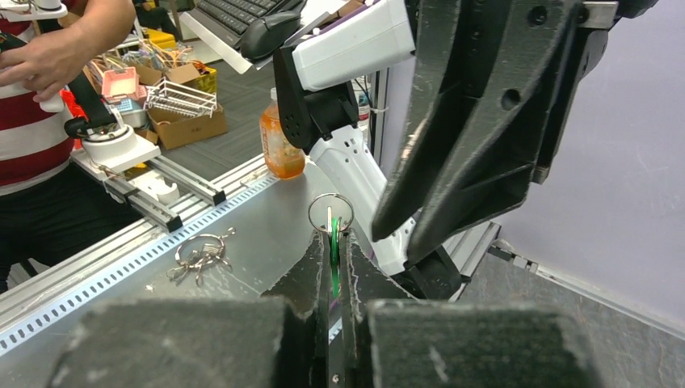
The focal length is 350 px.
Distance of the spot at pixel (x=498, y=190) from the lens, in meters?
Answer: 0.184 meters.
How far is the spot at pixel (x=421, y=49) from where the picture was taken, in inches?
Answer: 6.7 inches.
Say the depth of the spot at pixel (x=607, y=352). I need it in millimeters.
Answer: 492 millimeters.
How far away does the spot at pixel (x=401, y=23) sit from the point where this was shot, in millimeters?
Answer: 284 millimeters.
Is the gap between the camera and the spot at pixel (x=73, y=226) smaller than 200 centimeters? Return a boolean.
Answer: True
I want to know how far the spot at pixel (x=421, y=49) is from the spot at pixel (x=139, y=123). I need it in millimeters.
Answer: 2697 millimeters.
